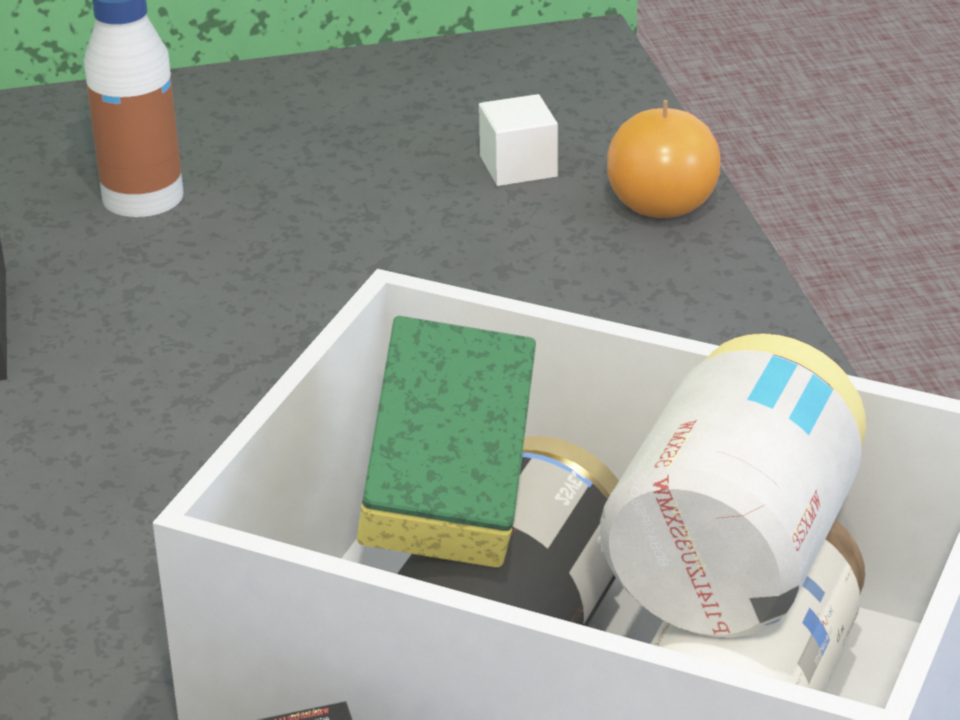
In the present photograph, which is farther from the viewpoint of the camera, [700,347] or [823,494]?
[700,347]

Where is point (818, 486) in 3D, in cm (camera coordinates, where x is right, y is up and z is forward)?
(13.1, -4.9, 87.1)

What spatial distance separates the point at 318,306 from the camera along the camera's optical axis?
4.015 feet

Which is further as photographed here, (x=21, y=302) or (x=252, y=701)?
(x=21, y=302)

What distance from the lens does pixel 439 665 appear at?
33.71 inches

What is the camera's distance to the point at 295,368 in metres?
0.965

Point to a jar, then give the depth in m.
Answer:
(736, 487), 0.841 m

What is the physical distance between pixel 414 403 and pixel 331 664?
0.364ft

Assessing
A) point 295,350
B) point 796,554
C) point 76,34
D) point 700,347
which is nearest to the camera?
point 796,554

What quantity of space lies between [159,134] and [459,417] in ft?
1.433

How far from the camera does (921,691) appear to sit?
79.9 cm

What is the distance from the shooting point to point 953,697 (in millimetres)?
891

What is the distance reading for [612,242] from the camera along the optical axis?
4.174ft

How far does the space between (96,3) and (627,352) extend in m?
0.425

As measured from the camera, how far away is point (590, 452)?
102.4 centimetres

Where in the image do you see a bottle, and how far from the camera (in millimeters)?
[132,111], 1266 millimeters

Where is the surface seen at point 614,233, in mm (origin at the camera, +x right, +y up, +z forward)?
(77, 72, 1280)

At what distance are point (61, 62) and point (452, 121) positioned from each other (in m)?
0.258

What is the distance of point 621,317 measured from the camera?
120.9 cm
